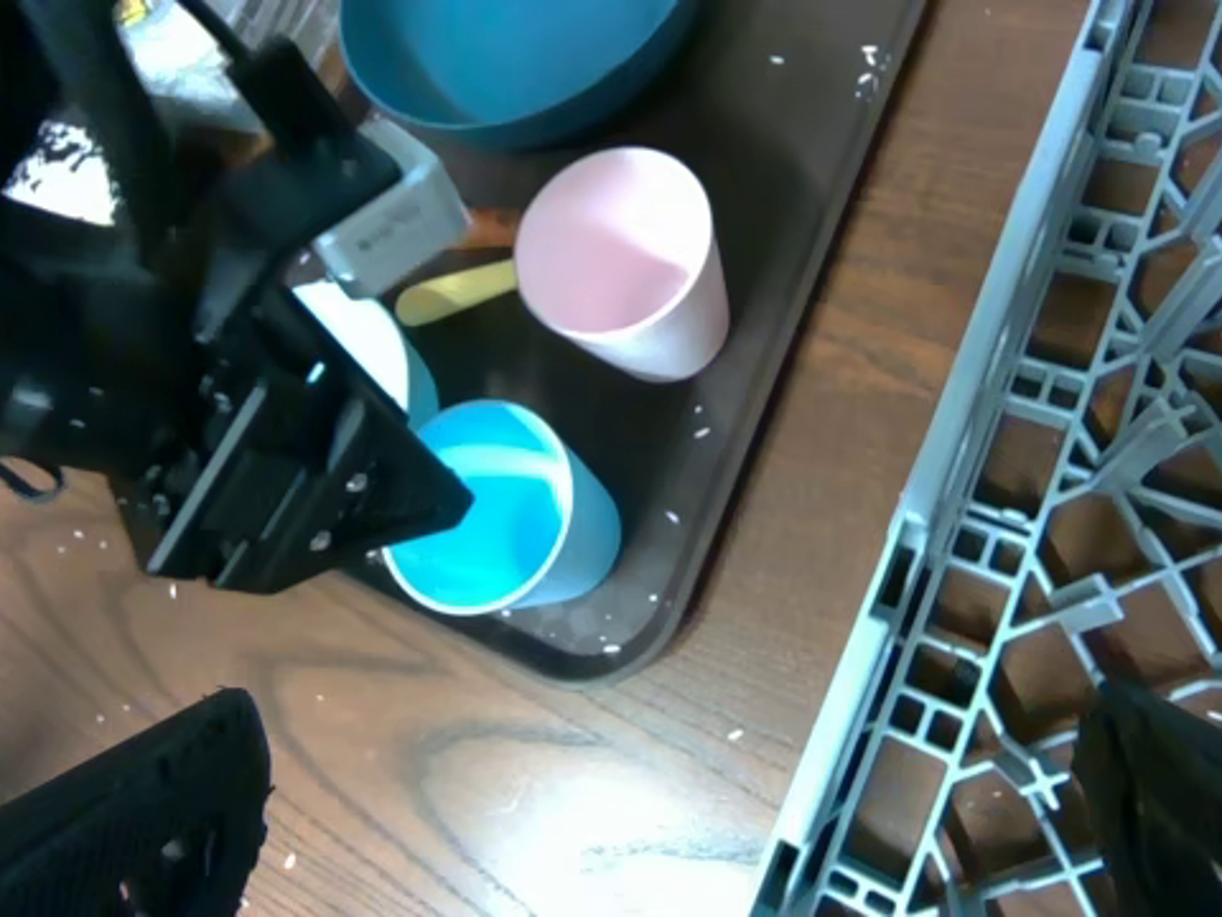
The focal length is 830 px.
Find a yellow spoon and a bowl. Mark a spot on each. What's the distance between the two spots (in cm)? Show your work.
Yellow spoon: pixel (441, 296), depth: about 41.5 cm
Bowl: pixel (502, 72), depth: about 44.4 cm
Gap in the image plane: about 12.9 cm
Depth gap = 44.4 - 41.5 = 2.9 cm
Total distance = sqrt(gap in the image plane^2 + depth gap^2) = sqrt(12.9^2 + 2.9^2) = 13.2 cm
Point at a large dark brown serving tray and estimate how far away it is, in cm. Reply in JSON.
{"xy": [762, 105], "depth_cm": 39.6}
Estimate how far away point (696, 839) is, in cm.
32.7
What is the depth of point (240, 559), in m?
0.23
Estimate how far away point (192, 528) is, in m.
0.21
